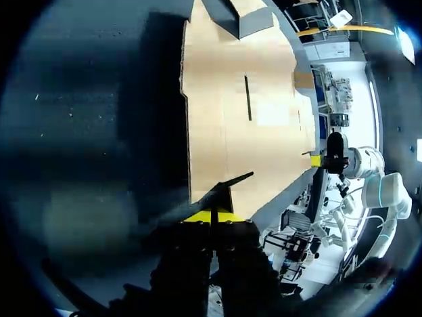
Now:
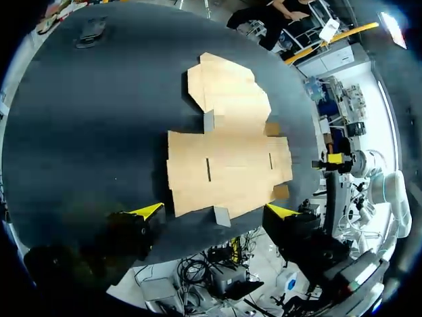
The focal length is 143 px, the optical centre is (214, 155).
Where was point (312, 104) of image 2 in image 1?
hidden
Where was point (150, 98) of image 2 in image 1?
out of view
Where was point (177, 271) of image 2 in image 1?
hidden
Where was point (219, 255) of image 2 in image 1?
hidden
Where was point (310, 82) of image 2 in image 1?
hidden
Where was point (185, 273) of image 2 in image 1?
hidden
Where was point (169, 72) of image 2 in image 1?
out of view
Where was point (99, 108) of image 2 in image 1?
out of view
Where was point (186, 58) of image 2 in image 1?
out of view
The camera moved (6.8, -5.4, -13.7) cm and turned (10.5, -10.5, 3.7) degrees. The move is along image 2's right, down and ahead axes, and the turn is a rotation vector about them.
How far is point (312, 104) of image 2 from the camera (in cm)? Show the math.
In image 1: hidden, so can't triangulate
Depth ≈ 298.9 cm
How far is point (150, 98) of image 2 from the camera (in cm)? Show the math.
In image 1: out of view, so can't triangulate
Depth ≈ 22.0 cm
